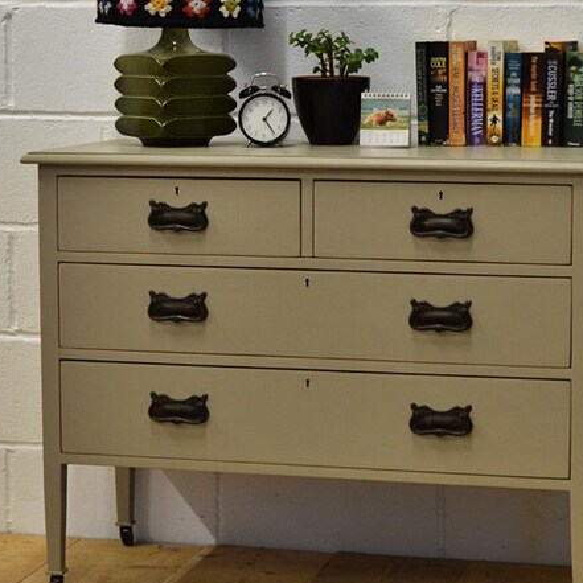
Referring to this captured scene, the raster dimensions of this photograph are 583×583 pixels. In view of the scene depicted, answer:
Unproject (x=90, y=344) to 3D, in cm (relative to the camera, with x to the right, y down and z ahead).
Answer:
(-36, 9, 289)

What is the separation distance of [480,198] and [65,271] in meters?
0.75

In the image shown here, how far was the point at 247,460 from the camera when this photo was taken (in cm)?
285

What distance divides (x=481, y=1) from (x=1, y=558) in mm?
1459

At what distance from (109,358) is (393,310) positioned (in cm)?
52

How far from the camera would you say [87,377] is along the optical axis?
9.51 feet

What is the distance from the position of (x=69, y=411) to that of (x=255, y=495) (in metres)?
0.56

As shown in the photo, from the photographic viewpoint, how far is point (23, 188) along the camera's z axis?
3.34 meters

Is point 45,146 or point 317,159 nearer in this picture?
point 317,159

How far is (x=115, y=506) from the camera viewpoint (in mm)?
3382

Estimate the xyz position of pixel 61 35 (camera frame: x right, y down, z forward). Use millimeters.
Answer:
(-470, -524, 3280)

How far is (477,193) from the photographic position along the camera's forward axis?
271 centimetres

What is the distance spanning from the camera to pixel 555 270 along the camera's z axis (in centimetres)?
269

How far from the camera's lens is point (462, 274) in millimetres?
2727

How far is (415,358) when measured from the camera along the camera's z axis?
2.76 metres

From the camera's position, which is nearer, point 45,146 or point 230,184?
point 230,184

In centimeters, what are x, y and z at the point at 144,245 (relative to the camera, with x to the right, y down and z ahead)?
(-26, -8, 284)

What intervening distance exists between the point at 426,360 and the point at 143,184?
1.91 ft

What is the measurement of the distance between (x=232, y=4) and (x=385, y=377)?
76 centimetres

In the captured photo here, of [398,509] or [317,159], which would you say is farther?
[398,509]

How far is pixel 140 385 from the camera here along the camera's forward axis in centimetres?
288
